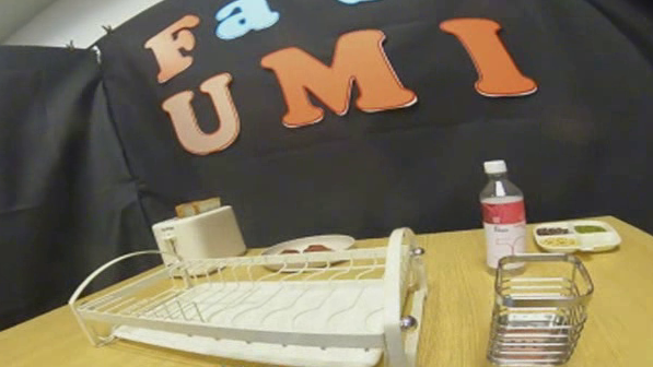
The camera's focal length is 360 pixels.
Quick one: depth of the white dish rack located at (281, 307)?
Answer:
46.0 centimeters
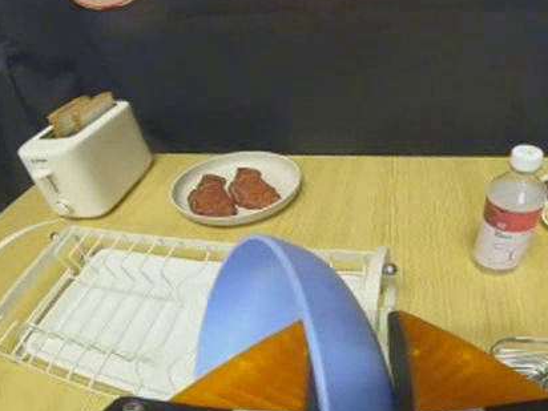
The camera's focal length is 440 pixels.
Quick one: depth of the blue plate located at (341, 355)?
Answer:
10.6 centimeters
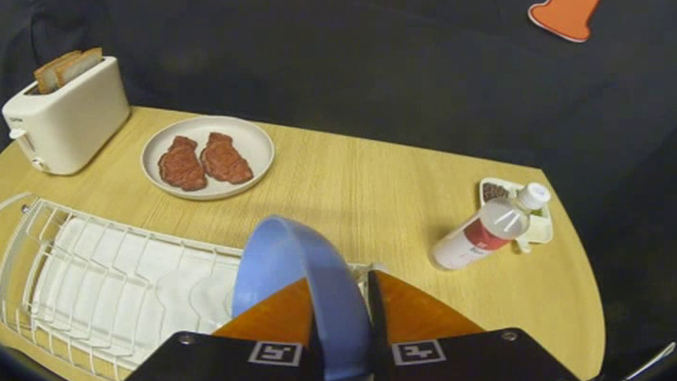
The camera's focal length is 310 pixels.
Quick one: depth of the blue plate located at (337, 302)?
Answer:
10.7 centimeters
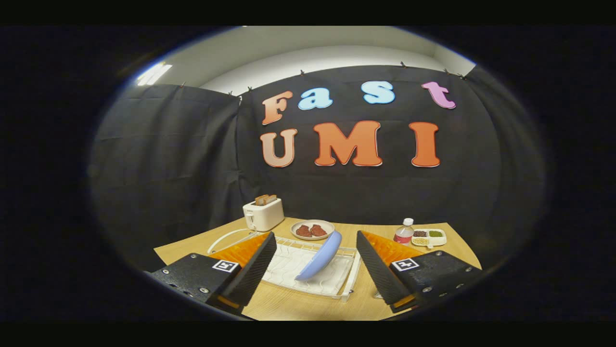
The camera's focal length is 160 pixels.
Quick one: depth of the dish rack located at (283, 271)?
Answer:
39.1 centimeters
